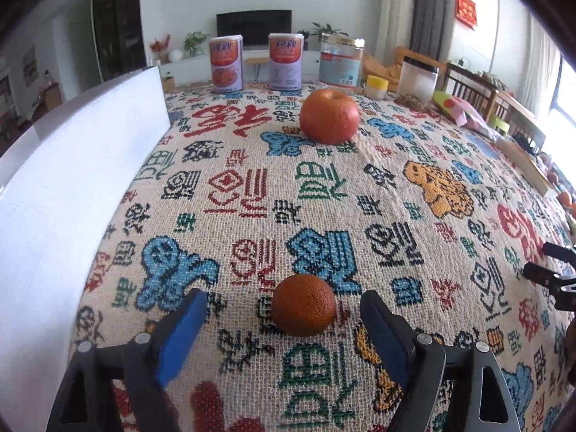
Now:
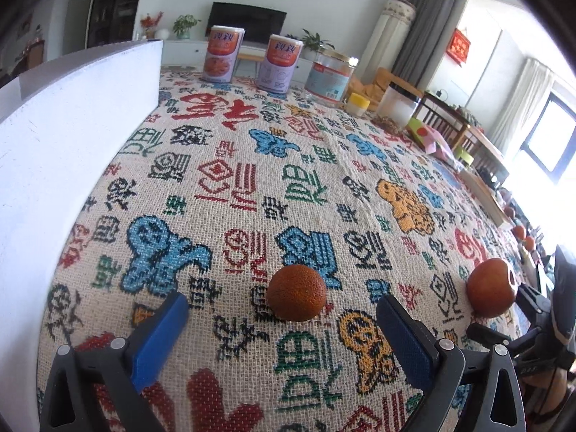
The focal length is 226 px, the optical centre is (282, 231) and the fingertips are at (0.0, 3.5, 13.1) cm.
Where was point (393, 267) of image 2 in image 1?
[425, 261]
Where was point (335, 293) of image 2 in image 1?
[353, 298]
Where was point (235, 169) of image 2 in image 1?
[245, 177]
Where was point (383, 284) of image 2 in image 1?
[412, 282]
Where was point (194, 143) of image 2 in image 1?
[205, 158]
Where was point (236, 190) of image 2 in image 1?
[246, 198]
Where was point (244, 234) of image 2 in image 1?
[253, 243]
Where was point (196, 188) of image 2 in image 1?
[206, 202]
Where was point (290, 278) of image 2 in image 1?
[293, 287]
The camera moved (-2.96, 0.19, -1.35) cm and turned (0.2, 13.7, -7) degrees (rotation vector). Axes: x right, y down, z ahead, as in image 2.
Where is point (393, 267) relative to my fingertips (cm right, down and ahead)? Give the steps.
Match in image 1: (425, 261)
Lens distortion: too large to triangulate
Depth ≈ 17.5 cm
Right of the camera ≈ 9.5 cm
Down from the camera ≈ 3.1 cm
Offset = (right, down, depth) - fingertips = (9.5, 3.1, 17.5) - (0.0, 3.5, 13.1) = (9.5, -0.4, 4.4) cm
Between the fingers? no
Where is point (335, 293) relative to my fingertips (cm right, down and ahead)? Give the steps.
Match in image 1: (353, 298)
Lens distortion: small
Without the rotation = (353, 298) rotated by (-0.2, -13.7, 7) degrees = (289, 301)
Shift in x = 289 - 335 = -46 px
Pixels from centre = 289 - 282 = 7 px
Depth = (focal length * move right - pixels from centre * move ahead) / shift = (226 * (-2.96) - 7 * (-1.35)) / (-46) = (-668.96 - (-9.45)) / (-46) = -659.51 / (-46) = 14.3 cm
Right of the camera ≈ 3.6 cm
Down from the camera ≈ 4.1 cm
Offset = (right, down, depth) - fingertips = (3.6, 4.1, 14.3) - (0.0, 3.5, 13.1) = (3.6, 0.6, 1.2) cm
Between the fingers? maybe
